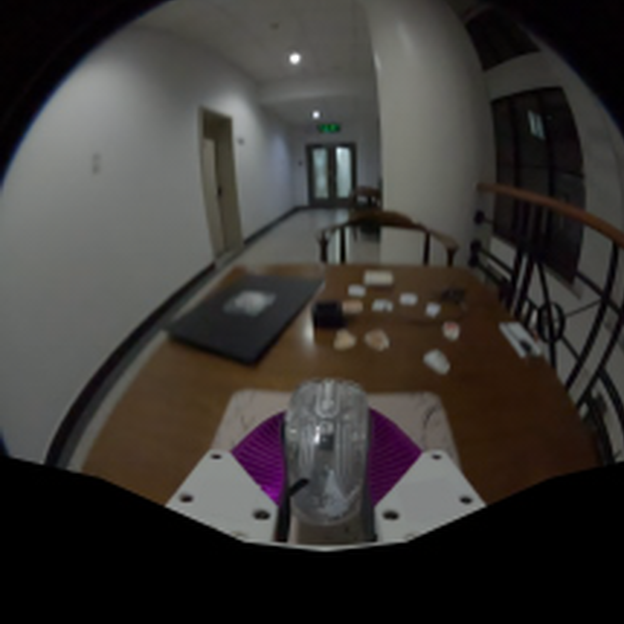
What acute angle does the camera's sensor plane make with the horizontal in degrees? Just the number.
60
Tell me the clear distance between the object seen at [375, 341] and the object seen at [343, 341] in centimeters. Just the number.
2
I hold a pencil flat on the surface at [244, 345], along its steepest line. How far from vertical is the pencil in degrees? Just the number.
89
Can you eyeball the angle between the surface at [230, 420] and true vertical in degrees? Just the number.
90
